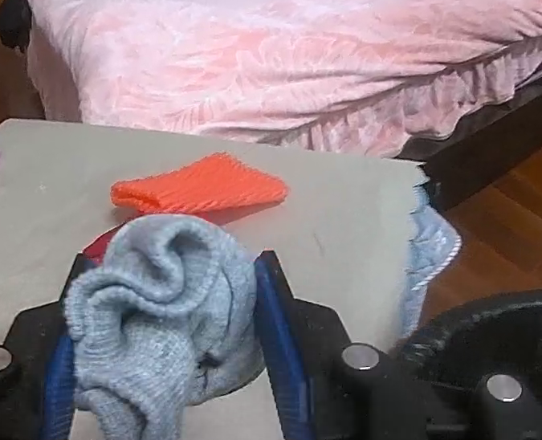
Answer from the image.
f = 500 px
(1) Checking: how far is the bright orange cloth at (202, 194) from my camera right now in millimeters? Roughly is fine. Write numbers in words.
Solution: four hundred twenty-three millimetres
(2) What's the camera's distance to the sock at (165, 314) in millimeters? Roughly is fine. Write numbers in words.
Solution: eighty-seven millimetres
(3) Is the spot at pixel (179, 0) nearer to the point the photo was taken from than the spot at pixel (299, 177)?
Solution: no
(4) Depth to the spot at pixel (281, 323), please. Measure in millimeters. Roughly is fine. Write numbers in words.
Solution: ninety-four millimetres
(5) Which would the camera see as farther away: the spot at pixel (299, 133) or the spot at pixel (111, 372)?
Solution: the spot at pixel (299, 133)
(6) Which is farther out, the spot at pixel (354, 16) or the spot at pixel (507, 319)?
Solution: the spot at pixel (354, 16)
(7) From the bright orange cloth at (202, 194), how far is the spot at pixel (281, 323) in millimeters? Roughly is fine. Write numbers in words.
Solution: three hundred thirty-eight millimetres
